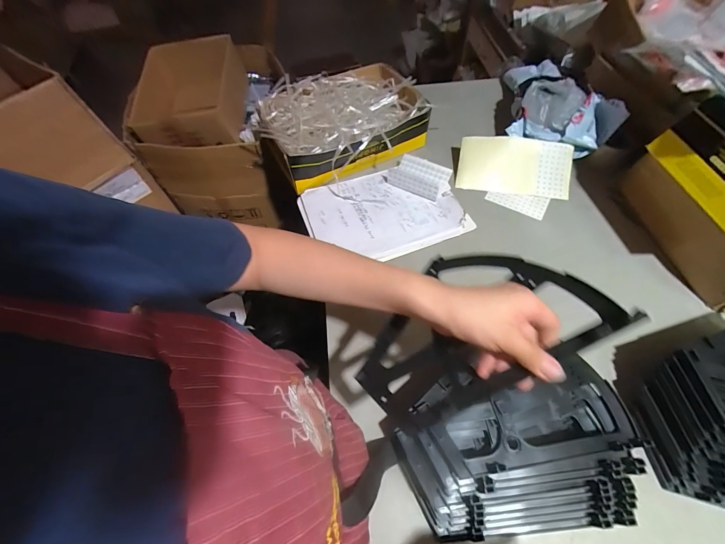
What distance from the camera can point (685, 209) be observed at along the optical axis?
580mm

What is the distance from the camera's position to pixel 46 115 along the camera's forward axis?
63.4cm

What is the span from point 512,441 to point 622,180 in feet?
2.073

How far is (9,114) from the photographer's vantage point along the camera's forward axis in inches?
24.49

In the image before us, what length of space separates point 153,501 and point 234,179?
0.850 meters

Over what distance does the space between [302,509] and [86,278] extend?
205 mm

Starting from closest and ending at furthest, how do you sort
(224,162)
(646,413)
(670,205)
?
(646,413), (670,205), (224,162)

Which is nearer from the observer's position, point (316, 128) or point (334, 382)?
point (334, 382)

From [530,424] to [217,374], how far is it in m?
0.400

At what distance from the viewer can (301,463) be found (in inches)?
9.79

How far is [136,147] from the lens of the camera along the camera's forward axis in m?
0.819

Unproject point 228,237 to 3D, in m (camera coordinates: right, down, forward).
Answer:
(-0.139, -0.036, 0.326)

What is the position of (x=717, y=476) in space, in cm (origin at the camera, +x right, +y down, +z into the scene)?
(44.9, 25.8, 39.8)

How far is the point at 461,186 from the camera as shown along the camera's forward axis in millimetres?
725

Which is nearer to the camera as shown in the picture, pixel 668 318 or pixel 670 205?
pixel 668 318

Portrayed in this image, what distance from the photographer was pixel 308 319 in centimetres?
89.1

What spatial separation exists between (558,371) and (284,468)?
250 millimetres

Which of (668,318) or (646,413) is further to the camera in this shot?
(668,318)

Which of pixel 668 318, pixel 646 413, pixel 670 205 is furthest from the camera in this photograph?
pixel 670 205

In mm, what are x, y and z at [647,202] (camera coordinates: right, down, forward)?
(589, -144, 649)

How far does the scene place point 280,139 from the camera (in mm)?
689

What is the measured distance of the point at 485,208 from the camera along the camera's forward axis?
69.1 centimetres

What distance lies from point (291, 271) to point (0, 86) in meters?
1.189
